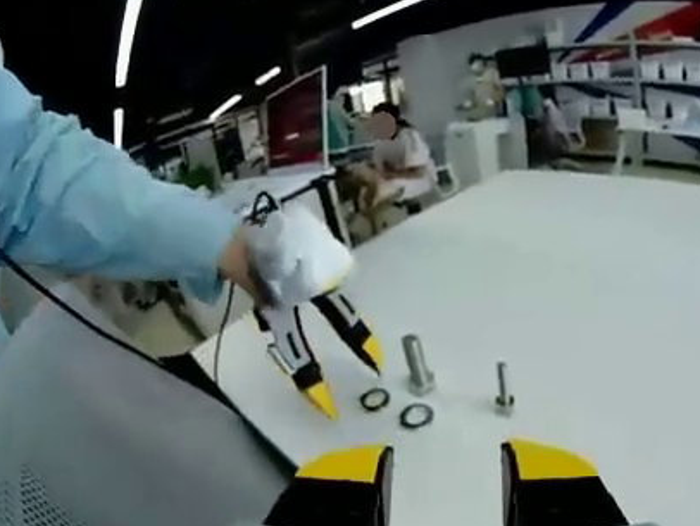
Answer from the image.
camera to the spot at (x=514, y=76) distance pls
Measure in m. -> The depth is 3.747 m.
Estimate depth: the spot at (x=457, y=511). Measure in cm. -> It's about 23.0 cm away.
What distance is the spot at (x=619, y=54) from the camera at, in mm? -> Around 3732 mm.
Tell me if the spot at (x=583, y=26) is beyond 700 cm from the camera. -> Nope.
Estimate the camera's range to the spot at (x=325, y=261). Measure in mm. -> Estimated at 283 mm.
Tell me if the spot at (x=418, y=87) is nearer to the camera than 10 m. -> Yep.
